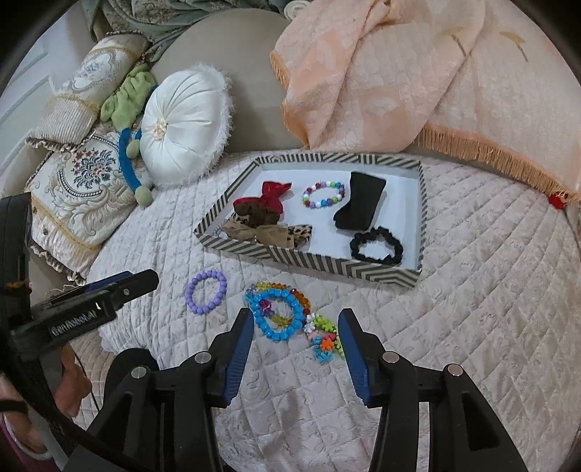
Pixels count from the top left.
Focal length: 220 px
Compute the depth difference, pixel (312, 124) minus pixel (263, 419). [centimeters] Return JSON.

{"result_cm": 26.2}

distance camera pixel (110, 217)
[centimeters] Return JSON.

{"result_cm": 53.4}

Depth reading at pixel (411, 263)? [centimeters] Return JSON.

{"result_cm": 24.1}

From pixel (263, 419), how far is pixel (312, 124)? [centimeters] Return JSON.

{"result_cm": 53.5}

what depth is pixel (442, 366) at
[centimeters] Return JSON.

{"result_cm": 16.2}

